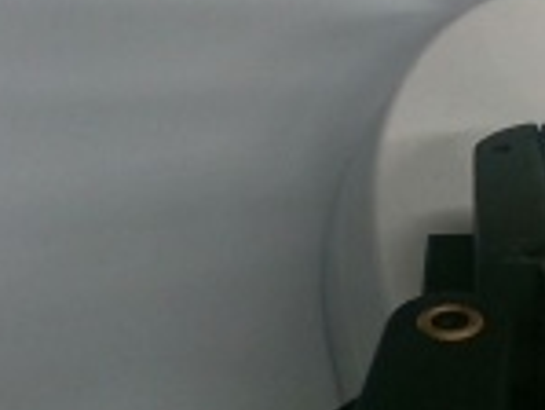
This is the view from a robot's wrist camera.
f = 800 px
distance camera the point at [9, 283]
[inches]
5.0 in
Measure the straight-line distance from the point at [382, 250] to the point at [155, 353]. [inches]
1.6 in
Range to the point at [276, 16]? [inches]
6.1 in
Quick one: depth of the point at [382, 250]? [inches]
4.1 in
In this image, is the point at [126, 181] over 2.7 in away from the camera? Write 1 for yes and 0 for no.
1
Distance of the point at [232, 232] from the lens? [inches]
5.3 in
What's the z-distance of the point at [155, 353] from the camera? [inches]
5.0 in
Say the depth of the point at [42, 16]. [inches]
5.7 in
